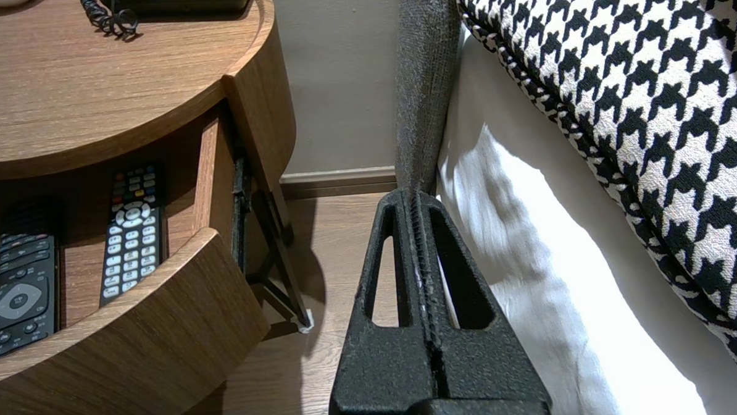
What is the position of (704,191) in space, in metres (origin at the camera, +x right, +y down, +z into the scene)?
(0.155, -0.007, 0.183)

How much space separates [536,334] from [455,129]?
246mm

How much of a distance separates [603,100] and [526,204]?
0.099m

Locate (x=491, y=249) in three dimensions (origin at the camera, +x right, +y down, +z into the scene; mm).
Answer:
(115, 40, 372)

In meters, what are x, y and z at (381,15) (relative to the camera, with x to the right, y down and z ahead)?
(0.023, -0.324, 0.675)

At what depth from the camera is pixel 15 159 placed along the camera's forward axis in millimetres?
287

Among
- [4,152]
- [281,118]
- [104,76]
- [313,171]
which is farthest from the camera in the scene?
[313,171]

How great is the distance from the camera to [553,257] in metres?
0.281

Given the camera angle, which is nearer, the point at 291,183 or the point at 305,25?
the point at 305,25

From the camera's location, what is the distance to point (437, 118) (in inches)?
18.34

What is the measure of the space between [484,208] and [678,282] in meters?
0.201

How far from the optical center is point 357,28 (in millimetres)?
682

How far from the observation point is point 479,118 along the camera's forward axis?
390 millimetres

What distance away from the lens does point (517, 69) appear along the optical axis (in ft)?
1.012

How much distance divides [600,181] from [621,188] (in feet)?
0.052

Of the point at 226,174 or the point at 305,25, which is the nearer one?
the point at 226,174

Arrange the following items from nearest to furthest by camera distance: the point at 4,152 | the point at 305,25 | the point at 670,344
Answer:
the point at 670,344 < the point at 4,152 < the point at 305,25

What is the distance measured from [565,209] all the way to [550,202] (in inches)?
0.53

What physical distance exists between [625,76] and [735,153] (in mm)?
71

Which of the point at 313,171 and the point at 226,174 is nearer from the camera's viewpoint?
the point at 226,174

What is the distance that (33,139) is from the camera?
1.000 ft

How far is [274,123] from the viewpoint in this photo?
0.435 metres

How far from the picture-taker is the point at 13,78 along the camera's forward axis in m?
0.375
